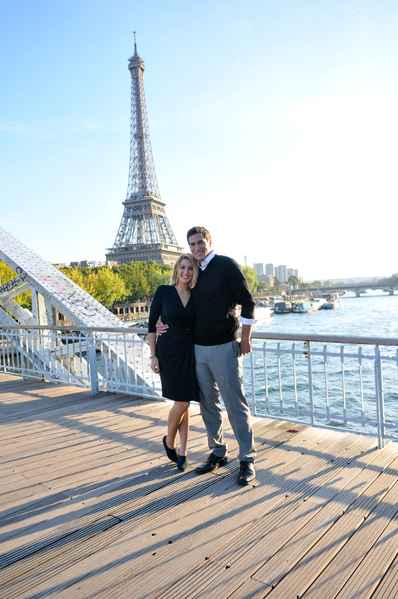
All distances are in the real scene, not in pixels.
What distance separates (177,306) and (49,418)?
2843 millimetres

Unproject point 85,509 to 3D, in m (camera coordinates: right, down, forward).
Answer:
(-0.76, 1.39, 2.69)

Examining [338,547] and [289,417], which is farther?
[289,417]

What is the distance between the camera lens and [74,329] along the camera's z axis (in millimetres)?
6051

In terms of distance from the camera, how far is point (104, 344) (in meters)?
8.25

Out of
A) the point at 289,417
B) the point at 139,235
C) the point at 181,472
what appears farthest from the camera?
the point at 139,235

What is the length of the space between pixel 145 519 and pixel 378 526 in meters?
1.36

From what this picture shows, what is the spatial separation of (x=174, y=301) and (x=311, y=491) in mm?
1622

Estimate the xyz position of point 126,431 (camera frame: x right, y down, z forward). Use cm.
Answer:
(-76, 138, 422)

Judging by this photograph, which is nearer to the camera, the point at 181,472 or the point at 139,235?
the point at 181,472

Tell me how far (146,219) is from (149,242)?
4099 mm

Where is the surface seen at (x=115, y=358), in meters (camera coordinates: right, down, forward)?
(-2.23, 1.59, 10.90)

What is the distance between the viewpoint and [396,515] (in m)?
2.36

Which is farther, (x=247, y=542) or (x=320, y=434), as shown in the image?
(x=320, y=434)

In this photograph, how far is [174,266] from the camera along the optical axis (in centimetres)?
310

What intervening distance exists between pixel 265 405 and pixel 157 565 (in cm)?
229

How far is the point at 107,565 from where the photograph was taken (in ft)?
6.88

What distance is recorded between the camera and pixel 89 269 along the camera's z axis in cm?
5412

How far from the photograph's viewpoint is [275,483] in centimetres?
287

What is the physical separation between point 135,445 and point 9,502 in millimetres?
1175

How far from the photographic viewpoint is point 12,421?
4.89m

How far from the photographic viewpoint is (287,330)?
43.0m

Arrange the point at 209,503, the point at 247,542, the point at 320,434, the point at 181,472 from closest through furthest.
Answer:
1. the point at 247,542
2. the point at 209,503
3. the point at 181,472
4. the point at 320,434
